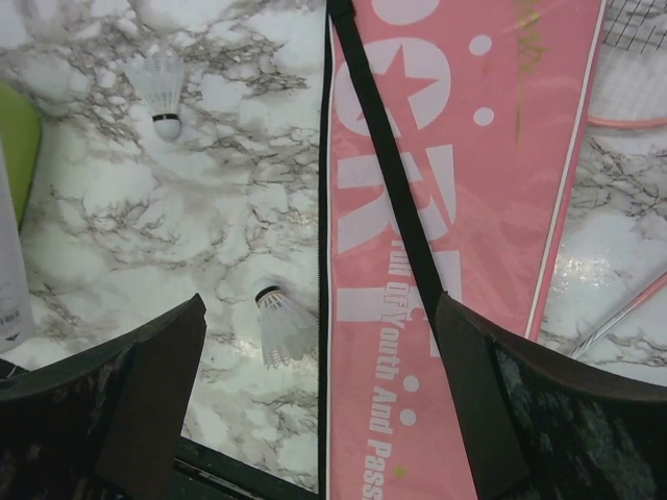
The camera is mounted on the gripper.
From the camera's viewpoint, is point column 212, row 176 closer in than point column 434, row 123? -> No.
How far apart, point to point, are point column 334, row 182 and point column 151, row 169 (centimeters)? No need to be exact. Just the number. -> 23
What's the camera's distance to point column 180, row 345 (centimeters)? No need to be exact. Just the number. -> 12
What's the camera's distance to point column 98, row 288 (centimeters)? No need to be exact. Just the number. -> 46
